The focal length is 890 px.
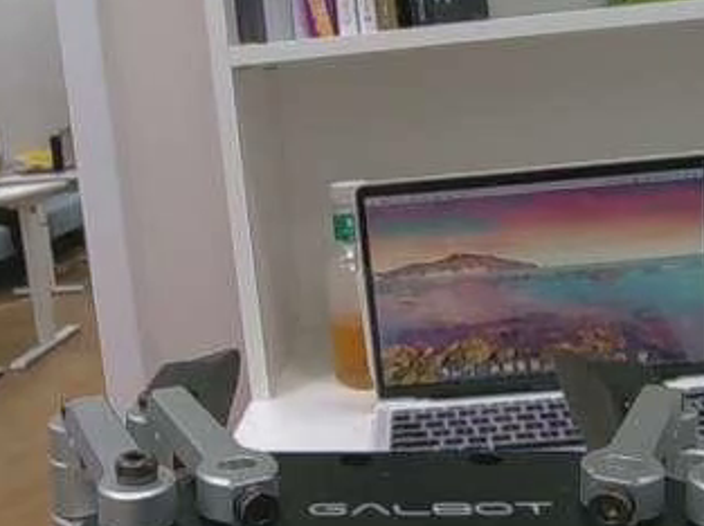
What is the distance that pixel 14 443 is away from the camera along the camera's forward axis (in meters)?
2.766

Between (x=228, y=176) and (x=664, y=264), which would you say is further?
(x=228, y=176)

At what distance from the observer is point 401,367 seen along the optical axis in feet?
2.500

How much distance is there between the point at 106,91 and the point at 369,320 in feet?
1.555

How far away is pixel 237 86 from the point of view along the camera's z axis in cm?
79.2

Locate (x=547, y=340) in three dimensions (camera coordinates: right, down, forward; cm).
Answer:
(16.2, 6.3, 74.6)

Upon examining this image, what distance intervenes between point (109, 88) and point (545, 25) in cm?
53.3

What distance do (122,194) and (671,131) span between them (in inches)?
24.92

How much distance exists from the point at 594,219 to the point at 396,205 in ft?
0.518

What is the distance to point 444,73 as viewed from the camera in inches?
38.68

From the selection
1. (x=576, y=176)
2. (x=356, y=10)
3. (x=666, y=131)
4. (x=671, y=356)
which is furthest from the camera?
(x=666, y=131)

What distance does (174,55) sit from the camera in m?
1.007

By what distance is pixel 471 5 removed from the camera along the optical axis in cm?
89.8

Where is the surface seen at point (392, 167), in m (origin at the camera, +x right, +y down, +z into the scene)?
(0.046, -0.109, 1.007)

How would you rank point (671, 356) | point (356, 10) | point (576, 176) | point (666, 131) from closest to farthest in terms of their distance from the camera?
point (576, 176) → point (671, 356) → point (356, 10) → point (666, 131)

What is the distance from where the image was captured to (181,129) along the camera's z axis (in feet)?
3.362

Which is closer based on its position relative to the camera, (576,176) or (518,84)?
(576,176)

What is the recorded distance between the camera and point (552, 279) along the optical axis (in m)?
0.727

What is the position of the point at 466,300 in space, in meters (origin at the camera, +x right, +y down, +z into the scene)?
(0.094, 0.030, 0.738)

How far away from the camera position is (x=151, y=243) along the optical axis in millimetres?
1057

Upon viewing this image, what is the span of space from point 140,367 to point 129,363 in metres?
0.015

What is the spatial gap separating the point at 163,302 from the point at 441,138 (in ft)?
1.258

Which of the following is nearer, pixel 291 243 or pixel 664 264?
pixel 664 264
